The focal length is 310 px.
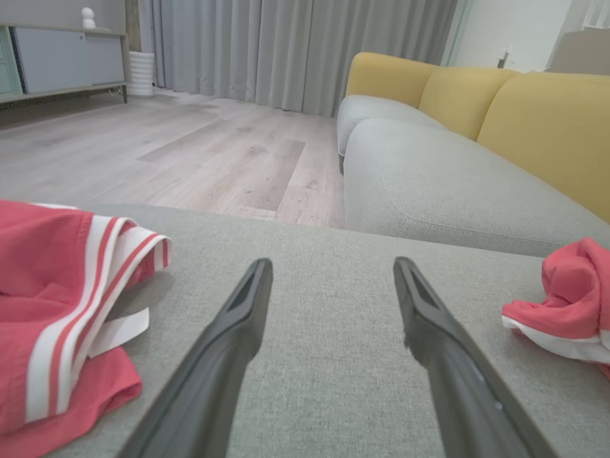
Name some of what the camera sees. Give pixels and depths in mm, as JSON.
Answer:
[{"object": "yellow padded backrest", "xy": [591, 140], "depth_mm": 784}]

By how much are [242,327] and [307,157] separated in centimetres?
194.4

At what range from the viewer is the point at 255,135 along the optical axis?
7.474 ft

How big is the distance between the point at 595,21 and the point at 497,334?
75.85 inches

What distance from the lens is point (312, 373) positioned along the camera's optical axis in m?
0.19

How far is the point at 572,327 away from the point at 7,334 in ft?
1.00

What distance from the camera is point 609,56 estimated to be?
1116 mm

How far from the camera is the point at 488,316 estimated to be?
0.805ft

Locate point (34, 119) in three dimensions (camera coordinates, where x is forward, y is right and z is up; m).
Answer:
(1.881, -1.558, 0.633)

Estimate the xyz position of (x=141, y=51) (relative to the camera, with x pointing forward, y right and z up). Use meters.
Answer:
(2.866, -1.435, 1.564)

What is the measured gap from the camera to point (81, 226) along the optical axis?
19.5cm

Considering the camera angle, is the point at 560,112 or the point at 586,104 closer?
the point at 586,104

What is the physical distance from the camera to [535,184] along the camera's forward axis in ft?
2.49

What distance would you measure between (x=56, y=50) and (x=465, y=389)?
8.223ft

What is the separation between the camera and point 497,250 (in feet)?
1.73

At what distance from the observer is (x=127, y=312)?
0.22 meters

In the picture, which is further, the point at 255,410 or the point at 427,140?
the point at 427,140

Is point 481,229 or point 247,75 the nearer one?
point 481,229
